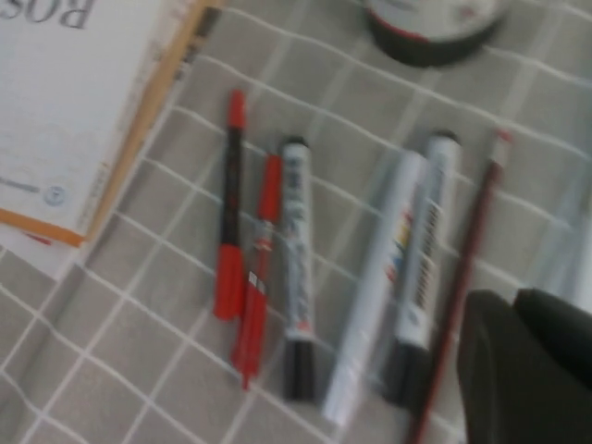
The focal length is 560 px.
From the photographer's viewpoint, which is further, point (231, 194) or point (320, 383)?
point (231, 194)

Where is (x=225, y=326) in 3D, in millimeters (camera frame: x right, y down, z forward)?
(-36, 56, 317)

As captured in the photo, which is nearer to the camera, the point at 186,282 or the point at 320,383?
the point at 320,383

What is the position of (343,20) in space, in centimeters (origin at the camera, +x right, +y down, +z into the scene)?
(3.5, -13.4, 36.2)

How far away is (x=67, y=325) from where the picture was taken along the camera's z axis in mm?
339

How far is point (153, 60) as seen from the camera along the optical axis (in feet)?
1.17

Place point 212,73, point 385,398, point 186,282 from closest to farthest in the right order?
point 385,398 → point 186,282 → point 212,73

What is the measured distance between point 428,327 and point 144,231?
0.18m

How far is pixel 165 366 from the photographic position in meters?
0.32

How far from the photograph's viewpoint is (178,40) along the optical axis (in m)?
0.37

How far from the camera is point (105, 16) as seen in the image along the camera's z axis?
358mm

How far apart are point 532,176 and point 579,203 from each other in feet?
0.09

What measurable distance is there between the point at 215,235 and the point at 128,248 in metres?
0.06

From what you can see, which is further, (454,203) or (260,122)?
(260,122)

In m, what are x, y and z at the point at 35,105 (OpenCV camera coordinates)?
(-0.155, -0.075, 0.345)

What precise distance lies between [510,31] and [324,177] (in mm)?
139

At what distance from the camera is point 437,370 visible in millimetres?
284

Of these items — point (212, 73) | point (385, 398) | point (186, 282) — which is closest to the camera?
point (385, 398)

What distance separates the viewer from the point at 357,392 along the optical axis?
29.0cm

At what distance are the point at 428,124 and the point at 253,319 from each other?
0.15 meters

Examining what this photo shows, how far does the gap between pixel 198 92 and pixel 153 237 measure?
0.10 m

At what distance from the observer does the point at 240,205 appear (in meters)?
0.33

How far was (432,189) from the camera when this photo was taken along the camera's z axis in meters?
0.31
